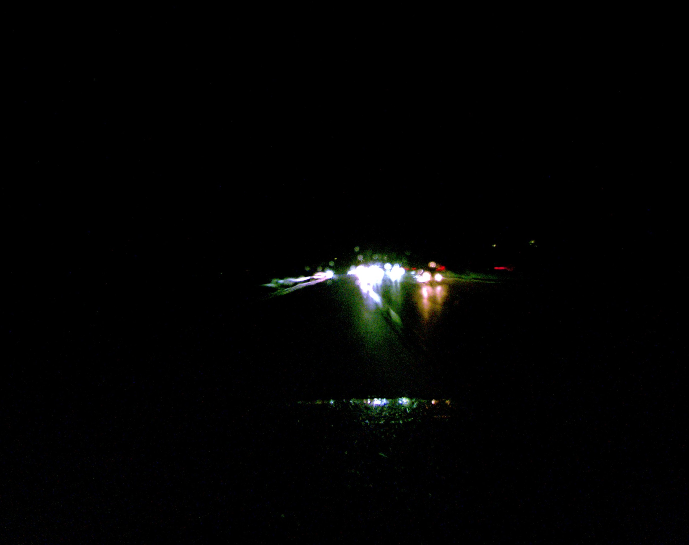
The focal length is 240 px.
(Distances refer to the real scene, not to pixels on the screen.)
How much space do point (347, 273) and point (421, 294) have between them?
6390 cm

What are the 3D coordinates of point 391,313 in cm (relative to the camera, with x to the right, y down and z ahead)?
(171, 143, 906)

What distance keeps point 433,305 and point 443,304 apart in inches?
22.2

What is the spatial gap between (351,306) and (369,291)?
7.10 m

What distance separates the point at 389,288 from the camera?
2045 cm

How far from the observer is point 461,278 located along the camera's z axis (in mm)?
31048

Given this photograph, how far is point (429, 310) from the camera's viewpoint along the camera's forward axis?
31.5 feet

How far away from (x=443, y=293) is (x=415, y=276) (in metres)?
10.3

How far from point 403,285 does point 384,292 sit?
7.39 m

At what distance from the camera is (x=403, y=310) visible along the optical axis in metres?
9.63

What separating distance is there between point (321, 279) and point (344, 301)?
663 inches

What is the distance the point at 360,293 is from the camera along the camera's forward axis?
1638 centimetres

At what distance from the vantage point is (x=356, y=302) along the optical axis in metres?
12.3

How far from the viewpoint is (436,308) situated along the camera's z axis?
32.8 ft

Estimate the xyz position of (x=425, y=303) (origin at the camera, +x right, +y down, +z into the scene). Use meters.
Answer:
(3.67, 1.30, 11.20)

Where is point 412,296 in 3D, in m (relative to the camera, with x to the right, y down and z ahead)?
(3.94, 1.26, 14.30)

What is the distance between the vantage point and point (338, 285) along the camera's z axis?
26.6 m

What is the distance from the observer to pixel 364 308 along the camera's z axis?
406 inches
